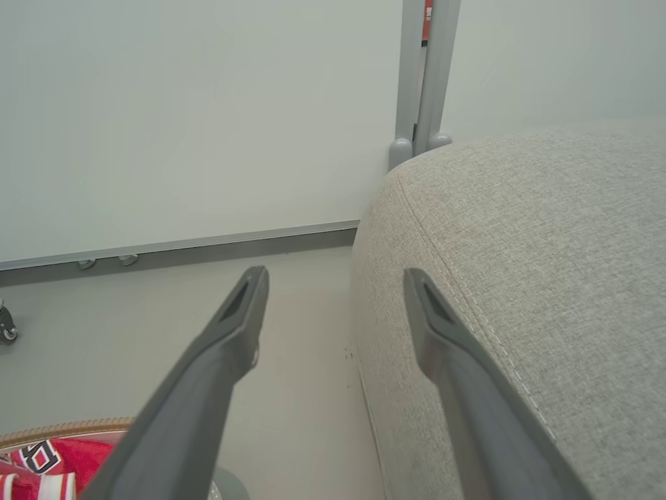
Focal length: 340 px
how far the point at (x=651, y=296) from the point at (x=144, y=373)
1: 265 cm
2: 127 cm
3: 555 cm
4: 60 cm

4

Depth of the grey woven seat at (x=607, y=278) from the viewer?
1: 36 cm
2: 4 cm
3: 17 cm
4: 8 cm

3

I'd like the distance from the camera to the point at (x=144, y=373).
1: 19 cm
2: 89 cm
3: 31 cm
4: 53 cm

4

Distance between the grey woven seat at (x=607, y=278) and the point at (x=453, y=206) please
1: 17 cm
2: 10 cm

2

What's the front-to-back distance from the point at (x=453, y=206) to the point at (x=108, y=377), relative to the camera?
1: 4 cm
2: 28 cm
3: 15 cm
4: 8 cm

2

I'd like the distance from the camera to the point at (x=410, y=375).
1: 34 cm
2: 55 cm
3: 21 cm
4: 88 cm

3

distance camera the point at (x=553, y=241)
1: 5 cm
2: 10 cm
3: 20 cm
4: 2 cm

3

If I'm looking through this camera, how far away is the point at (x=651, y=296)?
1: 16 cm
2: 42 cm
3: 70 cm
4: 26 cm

1

